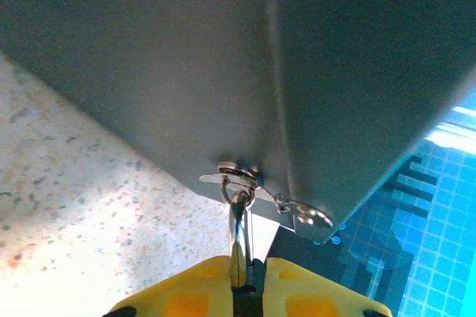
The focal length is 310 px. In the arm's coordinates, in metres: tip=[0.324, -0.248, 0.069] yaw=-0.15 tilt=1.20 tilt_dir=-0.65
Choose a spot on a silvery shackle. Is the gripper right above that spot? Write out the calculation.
Silvery shackle: at (240, 226)
Going straight down, the gripper lands at: (94, 202)
Offset right in the picture ≈ 0.005 m
Offset up in the picture ≈ 0.023 m, ignoring height (the point only appears below the landing spot because of the viewpoint)
Picture right, in the arm's axes = (cos(yaw), sin(yaw)) = (cos(-0.15), sin(-0.15)) = (0.989, -0.149)
Picture up, in the arm's axes = (-sin(yaw), cos(yaw)) = (0.149, 0.989)
Move = offset right * picture right + offset up * picture up = 0.005 * (0.989, -0.149) + 0.023 * (0.149, 0.989) = (0.008, 0.022) m
Goal = tip + move = (0.324, -0.248) + (0.008, 0.022) = (0.332, -0.226) m
Distance to move = sqrt(0.008^2 + 0.022^2) = 0.023 m
Lined up (within 0.02 m)? 0.023 >= 0.02, so no
